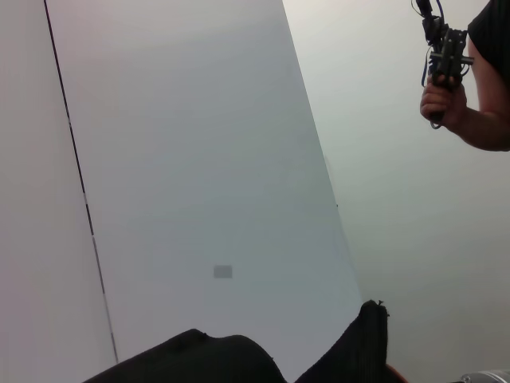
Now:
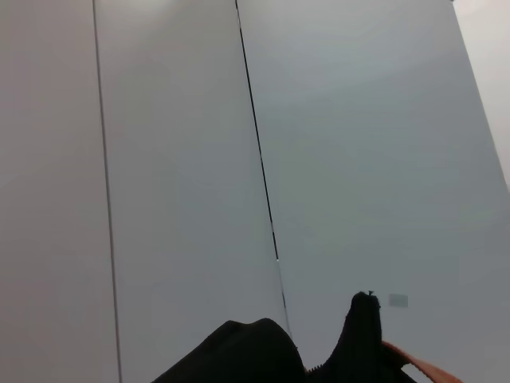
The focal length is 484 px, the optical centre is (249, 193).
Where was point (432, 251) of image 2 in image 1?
[256, 218]
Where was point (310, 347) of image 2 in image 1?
[132, 330]
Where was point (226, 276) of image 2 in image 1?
[25, 262]
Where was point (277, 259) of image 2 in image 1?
[92, 235]
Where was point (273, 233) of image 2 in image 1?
[87, 205]
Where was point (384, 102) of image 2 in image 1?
[207, 61]
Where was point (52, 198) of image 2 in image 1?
out of view
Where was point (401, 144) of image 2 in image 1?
[225, 107]
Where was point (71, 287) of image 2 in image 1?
out of view
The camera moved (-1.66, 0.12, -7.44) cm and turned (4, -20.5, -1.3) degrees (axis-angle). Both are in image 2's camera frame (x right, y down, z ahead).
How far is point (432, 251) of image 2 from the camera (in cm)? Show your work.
Match in image 1: (256, 218)
Lens distortion: small
Without the rotation = (256, 218) rotated by (-4, 20.5, 1.3) degrees = (438, 258)
Parallax in y = 258 - 251 = 7 px, too small to triangulate
Estimated depth ≈ 80.7 cm
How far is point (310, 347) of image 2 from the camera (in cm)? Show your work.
Match in image 1: (132, 330)
Lens distortion: small
Without the rotation = (132, 330) rotated by (-4, 20.5, 1.3) degrees = (304, 363)
Parallax in y = 363 - 347 = 16 px
Pixels from centre = 363 - 193 = 170 px
Depth = (focal length * move down - pixels from centre * move ahead) / parallax = (484 * 0.12 - 170 * (-7.44)) / 16 = (58.08 - (-1264.8)) / 16 = 1322.88 / 16 = 82.7 cm
